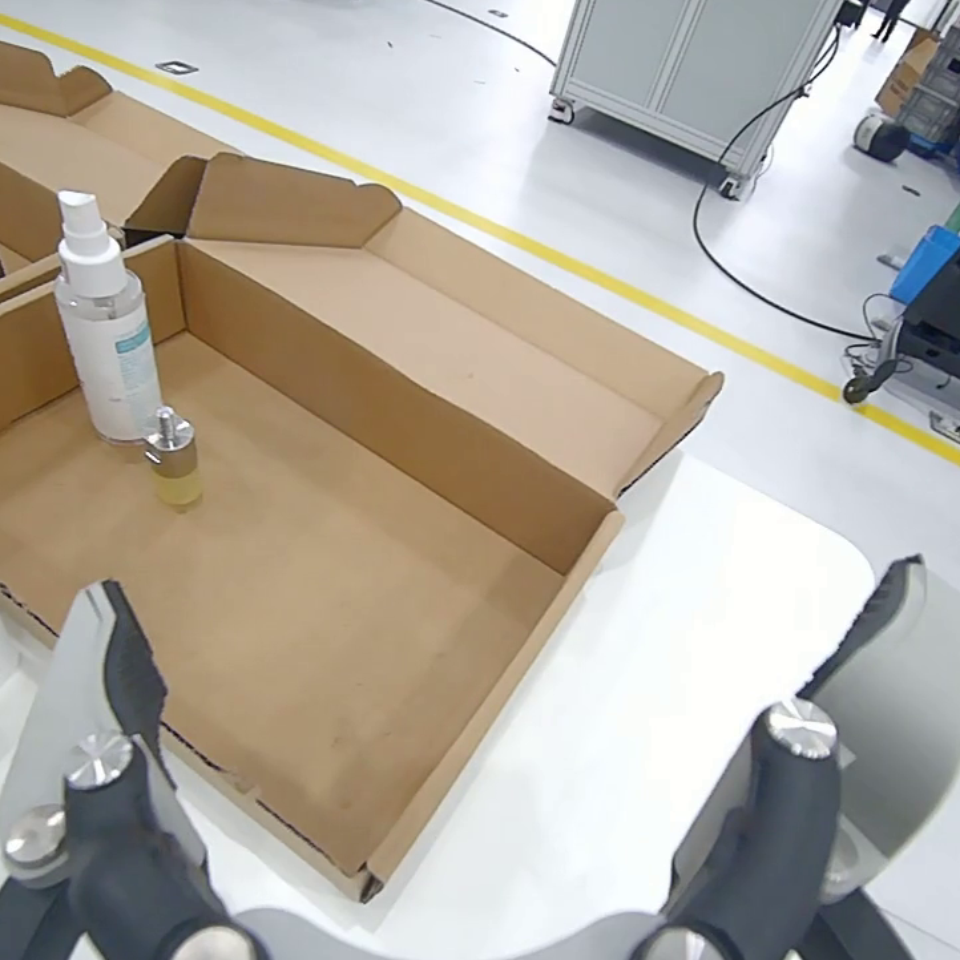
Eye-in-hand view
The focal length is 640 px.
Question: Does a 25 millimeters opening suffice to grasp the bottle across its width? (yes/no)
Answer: No.

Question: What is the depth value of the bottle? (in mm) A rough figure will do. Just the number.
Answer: 314

